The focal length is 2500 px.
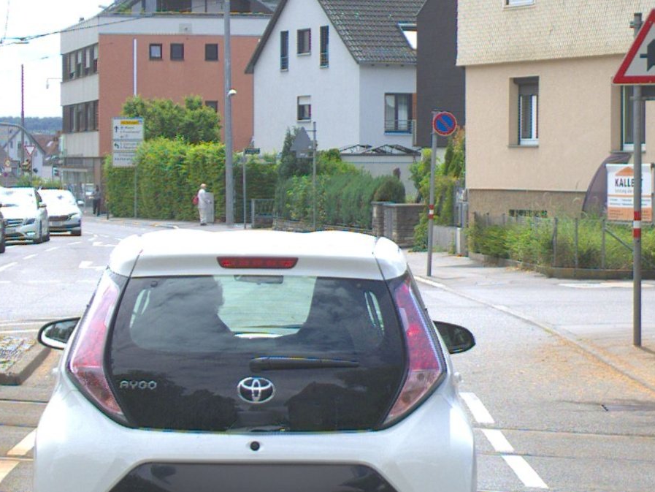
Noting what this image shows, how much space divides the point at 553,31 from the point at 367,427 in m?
41.0

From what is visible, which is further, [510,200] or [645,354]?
[510,200]

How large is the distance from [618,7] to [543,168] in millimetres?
4261

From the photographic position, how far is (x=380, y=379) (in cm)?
853

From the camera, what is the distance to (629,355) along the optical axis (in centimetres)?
2374

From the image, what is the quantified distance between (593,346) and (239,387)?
55.4ft

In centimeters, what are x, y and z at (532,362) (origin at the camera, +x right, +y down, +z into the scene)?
(189, 106, 2308)

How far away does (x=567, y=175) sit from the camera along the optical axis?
48.9 metres

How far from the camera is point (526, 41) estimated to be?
50.1 meters

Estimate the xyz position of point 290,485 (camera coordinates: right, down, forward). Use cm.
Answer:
(-13, 80, 847)

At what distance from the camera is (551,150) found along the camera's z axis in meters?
49.4

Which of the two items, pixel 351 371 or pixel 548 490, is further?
pixel 548 490

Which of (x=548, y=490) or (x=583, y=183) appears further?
(x=583, y=183)

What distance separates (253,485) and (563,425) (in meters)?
9.43

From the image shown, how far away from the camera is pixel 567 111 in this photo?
48812 mm

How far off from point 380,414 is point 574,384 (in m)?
12.4

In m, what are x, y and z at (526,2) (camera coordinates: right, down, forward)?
(3.97, -4.84, 50.05)

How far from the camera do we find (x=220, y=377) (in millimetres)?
8552

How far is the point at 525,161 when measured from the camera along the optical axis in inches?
1985

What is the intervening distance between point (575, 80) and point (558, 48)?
2.53 feet

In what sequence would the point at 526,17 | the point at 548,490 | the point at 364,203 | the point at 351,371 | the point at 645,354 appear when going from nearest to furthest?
the point at 351,371 < the point at 548,490 < the point at 645,354 < the point at 526,17 < the point at 364,203

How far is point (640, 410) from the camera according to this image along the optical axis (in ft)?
61.0

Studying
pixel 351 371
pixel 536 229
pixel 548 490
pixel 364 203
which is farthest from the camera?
pixel 364 203
